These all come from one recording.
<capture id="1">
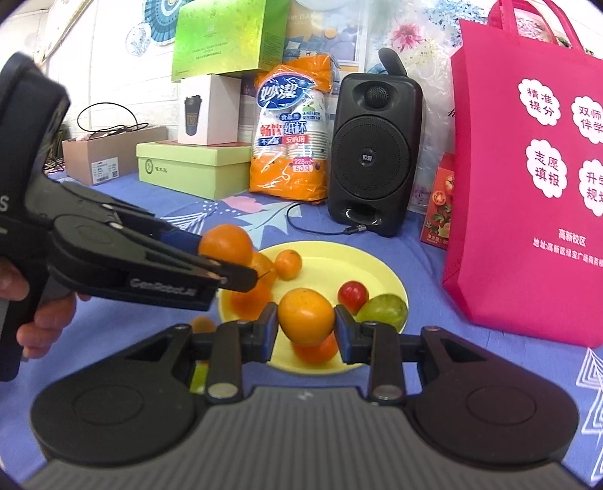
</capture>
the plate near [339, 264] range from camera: 13.2 inches.
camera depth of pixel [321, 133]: 18.2 inches.
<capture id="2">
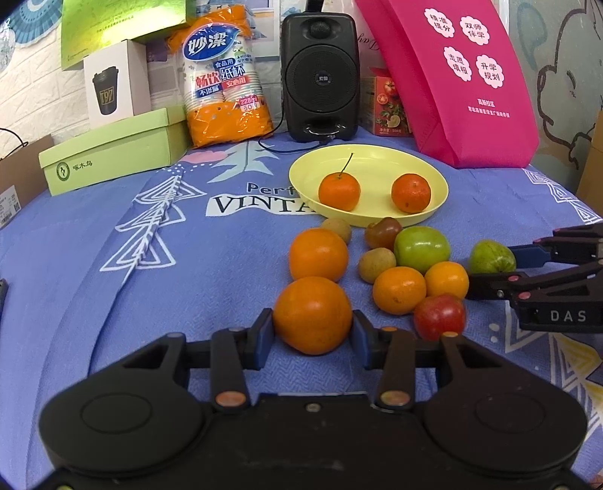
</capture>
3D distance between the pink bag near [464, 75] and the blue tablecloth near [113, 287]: 22.3 inches.
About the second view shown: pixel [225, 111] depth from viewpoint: 16.6 inches.
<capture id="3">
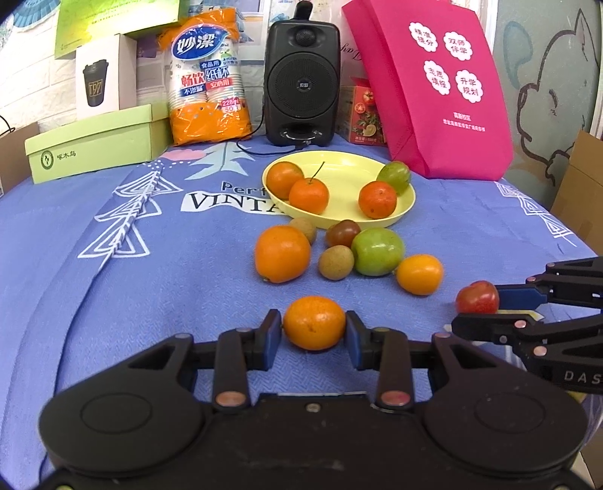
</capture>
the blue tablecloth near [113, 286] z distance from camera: 7.0 inches.
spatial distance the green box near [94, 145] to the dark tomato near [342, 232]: 16.7 inches.
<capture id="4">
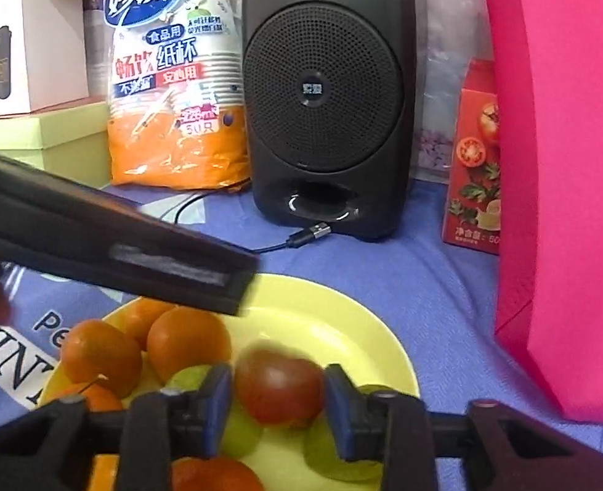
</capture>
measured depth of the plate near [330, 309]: 10.0 inches.
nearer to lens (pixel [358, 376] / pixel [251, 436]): Pixel [251, 436].
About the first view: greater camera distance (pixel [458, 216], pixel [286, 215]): Pixel [286, 215].
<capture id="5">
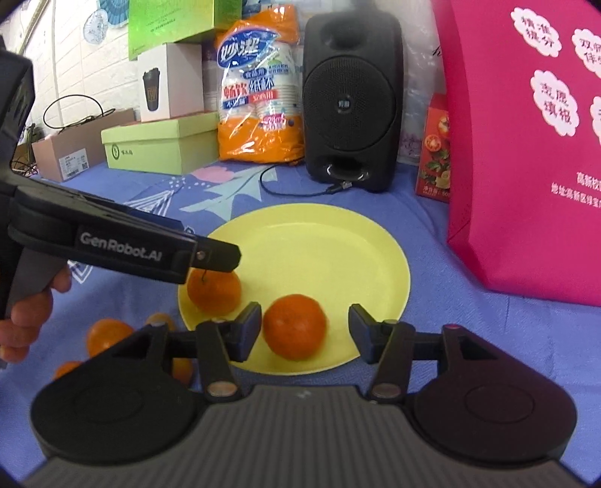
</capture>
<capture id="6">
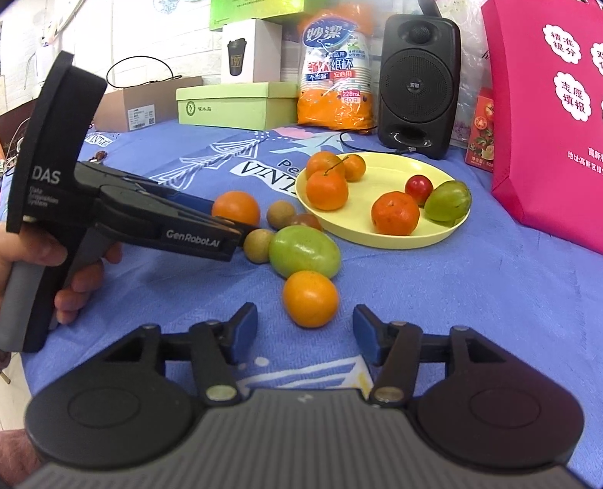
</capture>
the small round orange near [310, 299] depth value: 5.9 inches.
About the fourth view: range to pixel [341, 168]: 12.5 inches.
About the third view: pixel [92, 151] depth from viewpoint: 13.3 inches.
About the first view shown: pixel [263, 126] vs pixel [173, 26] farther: Pixel [173, 26].
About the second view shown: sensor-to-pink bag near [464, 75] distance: 14.4 inches.
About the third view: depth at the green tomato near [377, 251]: 8.1 inches.
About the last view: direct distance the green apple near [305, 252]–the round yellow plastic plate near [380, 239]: 2.9 inches.
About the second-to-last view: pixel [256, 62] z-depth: 14.4 inches.
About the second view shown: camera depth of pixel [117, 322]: 6.3 inches.
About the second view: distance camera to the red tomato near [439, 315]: 5.6 inches.
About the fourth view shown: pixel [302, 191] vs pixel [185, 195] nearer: Pixel [302, 191].
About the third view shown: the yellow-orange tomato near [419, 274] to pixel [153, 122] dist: 16.9 inches.
